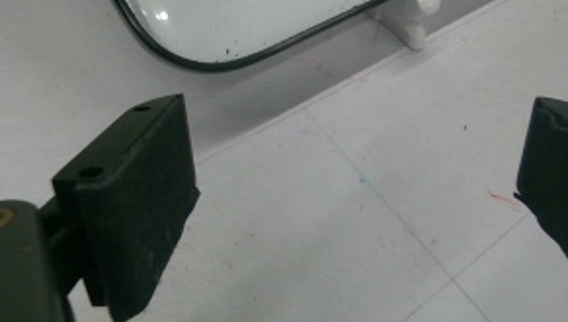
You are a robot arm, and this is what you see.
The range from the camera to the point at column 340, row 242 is 6.0 inches.
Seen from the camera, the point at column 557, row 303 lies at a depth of 5.5 inches.
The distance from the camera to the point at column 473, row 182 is 6.5 inches.
